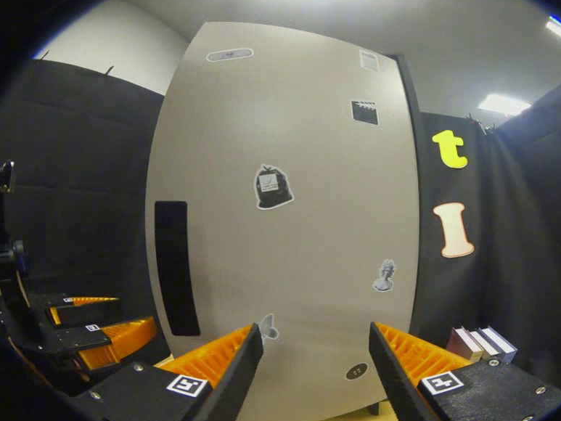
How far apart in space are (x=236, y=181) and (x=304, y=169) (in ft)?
0.255

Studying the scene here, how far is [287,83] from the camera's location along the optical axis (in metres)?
0.255

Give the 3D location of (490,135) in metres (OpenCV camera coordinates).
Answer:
(1.146, -0.519, 0.828)

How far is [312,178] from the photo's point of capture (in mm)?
258

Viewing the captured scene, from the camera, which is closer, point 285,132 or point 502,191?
point 285,132

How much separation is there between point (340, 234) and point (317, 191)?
0.208ft

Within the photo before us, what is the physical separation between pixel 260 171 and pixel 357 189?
12.1cm

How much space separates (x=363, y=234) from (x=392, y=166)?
0.118 m

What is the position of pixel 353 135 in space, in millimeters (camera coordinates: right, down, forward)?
(91, -112, 276)

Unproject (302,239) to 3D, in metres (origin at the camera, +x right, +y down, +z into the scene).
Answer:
(0.024, 0.037, 0.251)

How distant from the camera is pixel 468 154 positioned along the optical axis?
90.8cm

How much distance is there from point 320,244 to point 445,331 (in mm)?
925

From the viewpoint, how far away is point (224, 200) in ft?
0.760

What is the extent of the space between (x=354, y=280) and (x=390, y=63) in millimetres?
432

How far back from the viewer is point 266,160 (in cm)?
24.5

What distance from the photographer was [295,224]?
0.818 ft

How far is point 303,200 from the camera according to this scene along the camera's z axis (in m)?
0.254

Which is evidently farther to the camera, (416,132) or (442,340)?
(442,340)

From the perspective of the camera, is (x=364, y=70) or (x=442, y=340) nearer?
(x=364, y=70)

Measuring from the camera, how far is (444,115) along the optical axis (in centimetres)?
103.1

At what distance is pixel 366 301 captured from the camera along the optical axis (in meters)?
0.266
